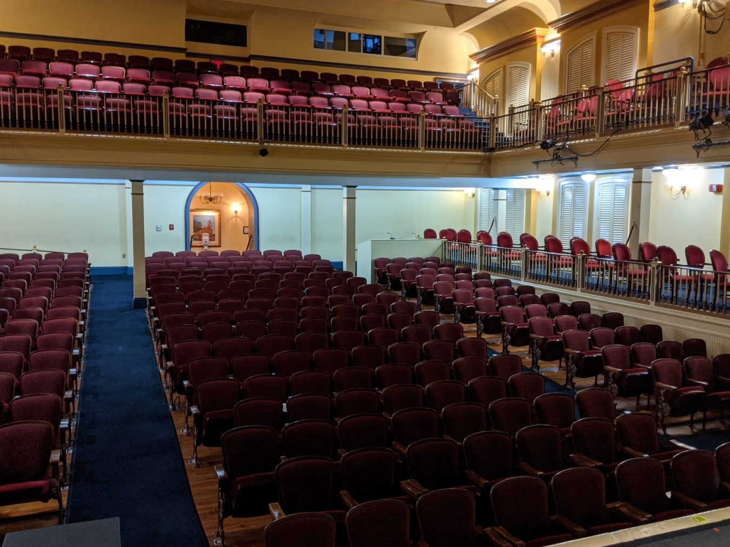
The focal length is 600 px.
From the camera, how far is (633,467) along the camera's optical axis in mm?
4722

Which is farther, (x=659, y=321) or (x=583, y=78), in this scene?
(x=583, y=78)

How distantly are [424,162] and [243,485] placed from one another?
11933 mm

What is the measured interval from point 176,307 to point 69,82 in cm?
750

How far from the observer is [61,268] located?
14499 mm

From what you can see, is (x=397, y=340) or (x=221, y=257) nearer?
(x=397, y=340)

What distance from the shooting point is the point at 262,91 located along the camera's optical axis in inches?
668

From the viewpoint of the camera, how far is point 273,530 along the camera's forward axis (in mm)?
3624

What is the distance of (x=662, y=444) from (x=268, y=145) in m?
10.8

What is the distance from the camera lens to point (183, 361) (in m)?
8.09

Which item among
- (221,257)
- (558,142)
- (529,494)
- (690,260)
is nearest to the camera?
(529,494)

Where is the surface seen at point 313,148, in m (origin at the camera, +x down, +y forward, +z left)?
(-3.05, 14.76, 1.26)

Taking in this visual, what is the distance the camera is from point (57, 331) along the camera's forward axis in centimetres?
895

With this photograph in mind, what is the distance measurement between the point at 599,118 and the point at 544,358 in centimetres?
582

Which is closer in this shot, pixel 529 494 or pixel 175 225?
pixel 529 494

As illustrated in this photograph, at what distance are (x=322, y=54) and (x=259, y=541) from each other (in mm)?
18508

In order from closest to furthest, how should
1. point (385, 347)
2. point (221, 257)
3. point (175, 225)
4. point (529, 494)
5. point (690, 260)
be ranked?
point (529, 494), point (385, 347), point (690, 260), point (221, 257), point (175, 225)

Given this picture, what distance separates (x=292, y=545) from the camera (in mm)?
3662

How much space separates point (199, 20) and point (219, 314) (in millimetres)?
13674

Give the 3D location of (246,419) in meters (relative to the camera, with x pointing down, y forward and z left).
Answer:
(1.44, 5.93, 1.16)

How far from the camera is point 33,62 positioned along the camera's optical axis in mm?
15179

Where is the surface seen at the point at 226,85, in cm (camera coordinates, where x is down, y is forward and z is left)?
(-526, 1685, 388)

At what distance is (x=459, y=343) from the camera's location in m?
9.07
